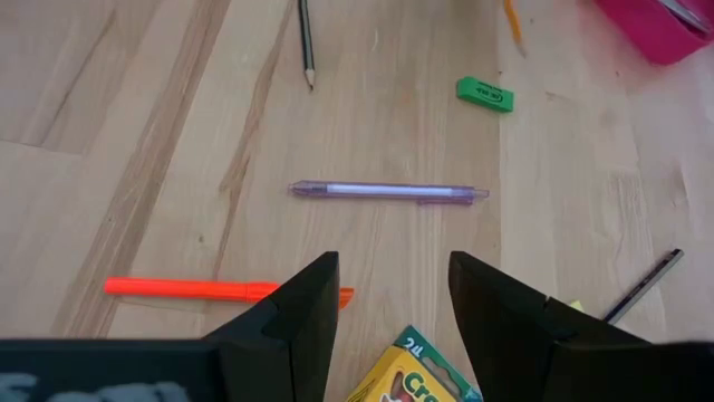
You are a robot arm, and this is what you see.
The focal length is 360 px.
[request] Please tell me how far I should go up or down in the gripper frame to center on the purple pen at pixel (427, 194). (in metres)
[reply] 0.029 metres down
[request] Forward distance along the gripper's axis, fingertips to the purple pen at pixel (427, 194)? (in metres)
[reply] 0.147 metres
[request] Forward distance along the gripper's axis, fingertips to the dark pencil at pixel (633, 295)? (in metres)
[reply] 0.135 metres
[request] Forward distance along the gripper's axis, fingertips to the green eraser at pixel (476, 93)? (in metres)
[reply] 0.216 metres
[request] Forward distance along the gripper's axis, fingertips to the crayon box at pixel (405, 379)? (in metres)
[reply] 0.050 metres
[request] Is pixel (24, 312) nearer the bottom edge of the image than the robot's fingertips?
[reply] yes
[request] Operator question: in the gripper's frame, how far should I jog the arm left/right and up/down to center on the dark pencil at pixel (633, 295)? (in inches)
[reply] 7.8 inches to the right; 4.2 inches down
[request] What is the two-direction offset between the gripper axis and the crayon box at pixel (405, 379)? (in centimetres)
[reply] 1.4 centimetres to the right; 9.9 centimetres down
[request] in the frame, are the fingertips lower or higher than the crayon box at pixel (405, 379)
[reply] higher
